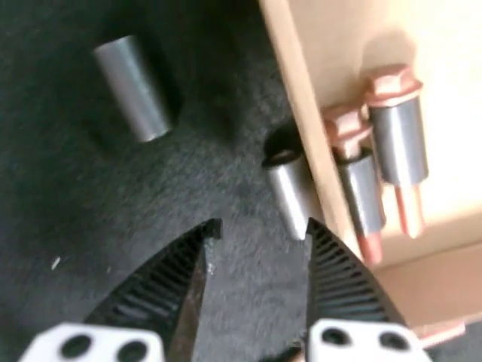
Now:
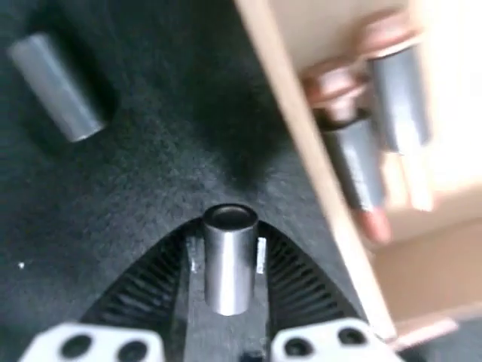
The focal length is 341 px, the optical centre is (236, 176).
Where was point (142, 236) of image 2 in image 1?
hidden
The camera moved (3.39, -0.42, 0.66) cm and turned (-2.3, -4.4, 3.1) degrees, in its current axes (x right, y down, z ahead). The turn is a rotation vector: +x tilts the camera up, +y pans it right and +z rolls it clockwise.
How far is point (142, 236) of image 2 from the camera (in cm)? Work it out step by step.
In image 1: hidden, so can't triangulate
Depth ≈ 16.6 cm
